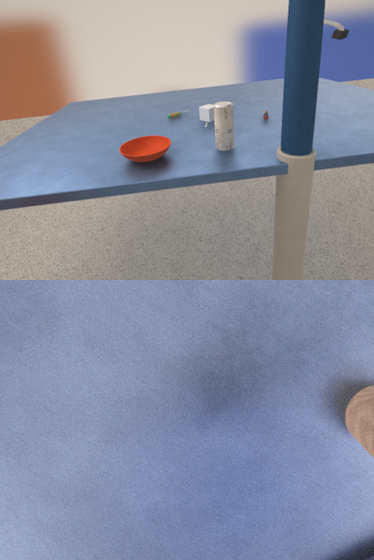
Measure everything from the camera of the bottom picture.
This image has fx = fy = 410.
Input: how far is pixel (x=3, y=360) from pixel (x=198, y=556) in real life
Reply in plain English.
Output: The real-world distance between pixel (x=198, y=556) and pixel (x=3, y=360) is approximately 19.2cm.
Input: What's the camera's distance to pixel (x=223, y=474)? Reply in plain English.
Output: The camera is separated from pixel (x=223, y=474) by 28.2cm.
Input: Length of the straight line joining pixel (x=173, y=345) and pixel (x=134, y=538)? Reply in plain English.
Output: distance from pixel (x=173, y=345) to pixel (x=134, y=538) is roughly 14.4cm
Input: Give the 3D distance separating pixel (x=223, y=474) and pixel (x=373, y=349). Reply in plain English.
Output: The vector from pixel (x=223, y=474) to pixel (x=373, y=349) has a length of 12.4cm.
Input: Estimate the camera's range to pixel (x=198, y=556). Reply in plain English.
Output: The camera sees pixel (x=198, y=556) at a depth of 30.2cm.
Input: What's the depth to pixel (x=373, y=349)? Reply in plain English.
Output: The range from the camera to pixel (x=373, y=349) is 25.0cm.
